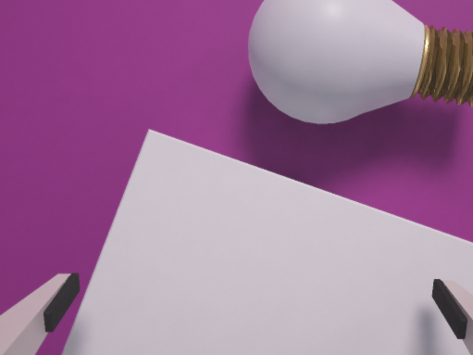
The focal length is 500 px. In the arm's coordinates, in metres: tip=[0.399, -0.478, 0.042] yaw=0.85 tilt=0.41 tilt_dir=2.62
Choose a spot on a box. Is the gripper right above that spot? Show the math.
Box: at (285, 291)
Spot straight below the gripper: (260, 278)
Error right in the image ~ 0.009 m
Error up in the image ~ -0.004 m
Image right, in the arm's axes = (cos(yaw), sin(yaw)) = (cos(0.85), sin(0.85)) = (0.660, 0.751)
Image up, in the arm's axes = (-sin(yaw), cos(yaw)) = (-0.751, 0.660)
Move = error right * image right + error up * image up = 0.009 * (0.660, 0.751) + (-0.004) * (-0.751, 0.660) = (0.009, 0.004) m
Target = tip + move = (0.399, -0.478) + (0.009, 0.004) = (0.408, -0.474) m
Distance to move = sqrt(0.009**2 + 0.004**2) = 0.010 m
Lined up (within 0.02 m)? 0.010 < 0.02, so yes
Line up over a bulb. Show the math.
Bulb: at (361, 51)
Spot straight below the gripper: (260, 278)
Error right in the image ~ 0.031 m
Error up in the image ~ 0.070 m
Image right, in the arm's axes = (cos(yaw), sin(yaw)) = (cos(0.85), sin(0.85)) = (0.660, 0.751)
Image up, in the arm's axes = (-sin(yaw), cos(yaw)) = (-0.751, 0.660)
Move = error right * image right + error up * image up = 0.031 * (0.660, 0.751) + 0.070 * (-0.751, 0.660) = (-0.032, 0.069) m
Target = tip + move = (0.399, -0.478) + (-0.032, 0.069) = (0.367, -0.409) m
Distance to move = sqrt((-0.032)**2 + 0.069**2) = 0.076 m
Lined up to begin with (within 0.02 m)? 0.076 >= 0.02, so no
